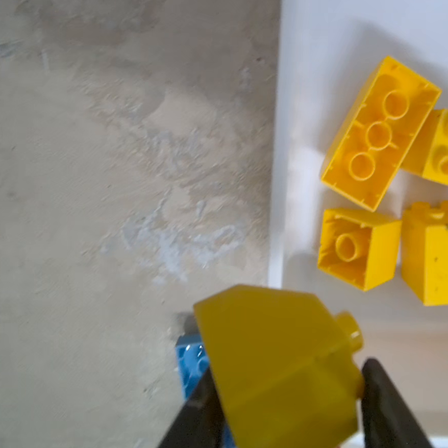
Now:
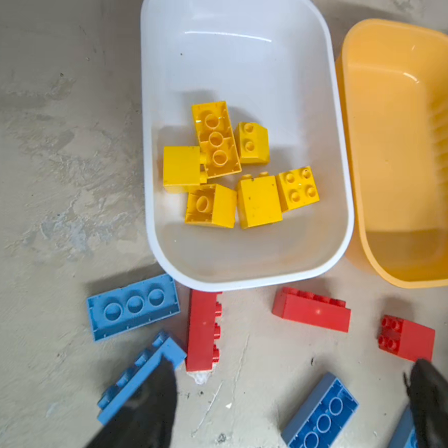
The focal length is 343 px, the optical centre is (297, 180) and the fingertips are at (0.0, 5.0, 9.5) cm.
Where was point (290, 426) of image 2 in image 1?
out of view
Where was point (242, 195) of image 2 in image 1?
[421, 249]
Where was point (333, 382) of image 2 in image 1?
out of view
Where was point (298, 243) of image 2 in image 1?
out of view
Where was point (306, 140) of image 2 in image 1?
out of view
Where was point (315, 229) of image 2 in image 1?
out of view
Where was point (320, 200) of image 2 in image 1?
out of view
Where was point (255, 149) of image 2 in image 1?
out of view
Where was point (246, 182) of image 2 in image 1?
[436, 230]
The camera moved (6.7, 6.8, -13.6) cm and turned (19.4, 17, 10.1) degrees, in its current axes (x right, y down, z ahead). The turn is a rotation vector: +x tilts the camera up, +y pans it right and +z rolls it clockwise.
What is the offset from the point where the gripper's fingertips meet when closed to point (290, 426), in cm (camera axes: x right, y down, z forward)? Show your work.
Match in image 1: out of view, so can't triangulate
Depth by eye ≈ 29.0 cm
Right of the camera ≈ -0.5 cm
Down from the camera ≈ 19.6 cm
Offset = (right, down, depth) - fingertips = (-0.5, 19.6, 29.0) - (0.0, 5.0, 9.5) = (-0.5, 14.6, 19.5) cm
Between the fingers? no
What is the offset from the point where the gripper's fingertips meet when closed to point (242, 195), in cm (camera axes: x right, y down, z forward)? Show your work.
Match in image 1: (421, 249)
Lens distortion: small
With the camera's turn undone = (421, 249) rotated by (-19.4, -17, -10.1) degrees = (343, 358)
Parallax in y = 358 - 195 = 163 px
Pixels from centre = 358 - 180 = 178 px
Depth = (focal length × move down - pixels from centre × move ahead) / parallax = (343 × 6.8 - 178 × (-13.6)) / 163 = (2332.4 - (-2420.8)) / 163 = 4753.2 / 163 = 29.2 cm
Right of the camera = (x - centre x) × depth / focal length = (242 - 297) × 29.2 / 343 = -4.7 cm
Down from the camera = (y - centre y) × depth / focal length = (195 - 180) × 29.2 / 343 = 1.3 cm
Offset = (right, down, depth) - fingertips = (-4.7, 1.3, 29.2) - (0.0, 5.0, 9.5) = (-4.7, -3.7, 19.7) cm
Between the fingers? no
